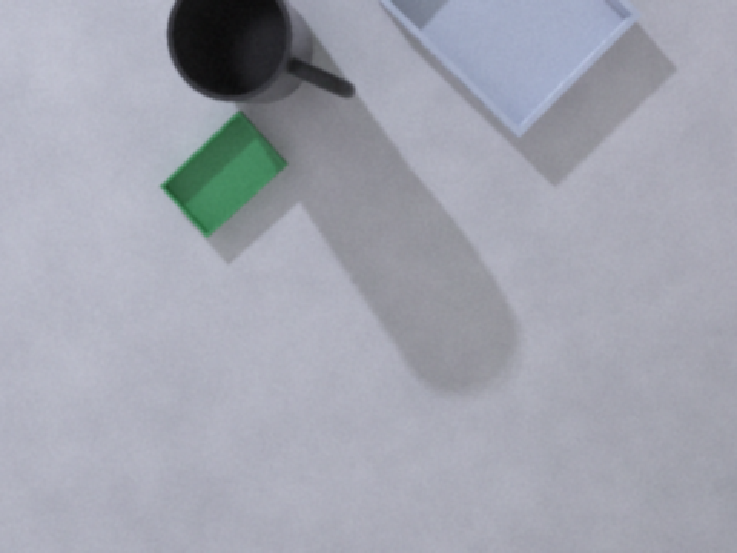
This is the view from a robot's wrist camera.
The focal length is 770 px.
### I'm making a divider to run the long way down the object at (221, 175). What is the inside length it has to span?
6.9cm.

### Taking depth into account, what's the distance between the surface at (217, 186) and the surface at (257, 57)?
8.7cm.

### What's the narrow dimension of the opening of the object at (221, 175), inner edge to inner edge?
4.2cm.

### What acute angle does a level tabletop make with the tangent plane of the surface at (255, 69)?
0 deg.

